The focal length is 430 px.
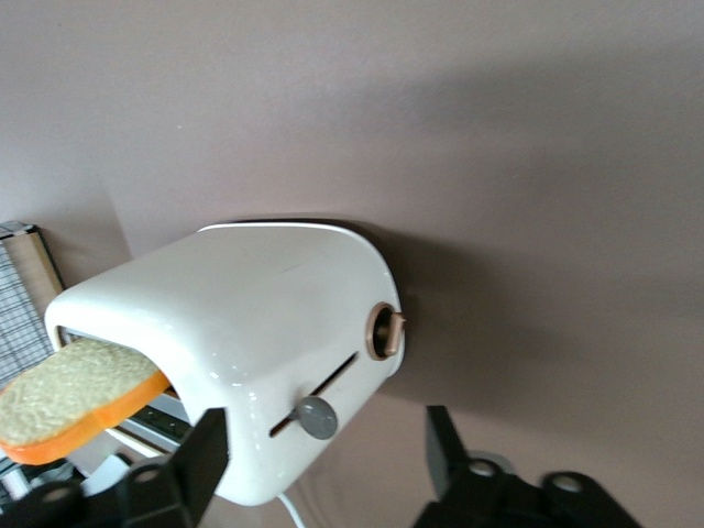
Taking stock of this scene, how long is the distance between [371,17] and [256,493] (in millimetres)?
283

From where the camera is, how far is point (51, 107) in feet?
1.64

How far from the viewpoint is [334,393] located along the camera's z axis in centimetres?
25.2

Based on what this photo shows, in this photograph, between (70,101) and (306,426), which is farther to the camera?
(70,101)

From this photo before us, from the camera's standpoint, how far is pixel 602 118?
0.21 m

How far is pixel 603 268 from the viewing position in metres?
0.24

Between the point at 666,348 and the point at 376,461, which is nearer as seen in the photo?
the point at 666,348

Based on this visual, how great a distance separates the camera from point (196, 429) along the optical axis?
125 millimetres

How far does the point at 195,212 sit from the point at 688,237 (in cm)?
39.5

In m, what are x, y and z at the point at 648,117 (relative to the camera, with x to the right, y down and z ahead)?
(0.140, -0.071, 0.201)

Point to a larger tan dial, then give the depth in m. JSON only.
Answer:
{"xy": [386, 330], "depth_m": 0.288}

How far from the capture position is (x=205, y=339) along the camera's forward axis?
211 millimetres

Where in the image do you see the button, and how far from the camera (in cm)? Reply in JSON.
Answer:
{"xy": [317, 417], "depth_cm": 21.6}

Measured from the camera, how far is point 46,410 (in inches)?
9.31

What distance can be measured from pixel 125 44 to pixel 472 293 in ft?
1.24

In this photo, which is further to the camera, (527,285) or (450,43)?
(527,285)

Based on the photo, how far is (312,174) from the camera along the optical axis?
1.067ft

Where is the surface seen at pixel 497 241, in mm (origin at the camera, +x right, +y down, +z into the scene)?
(88, -15, 266)

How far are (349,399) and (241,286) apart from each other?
0.10 metres
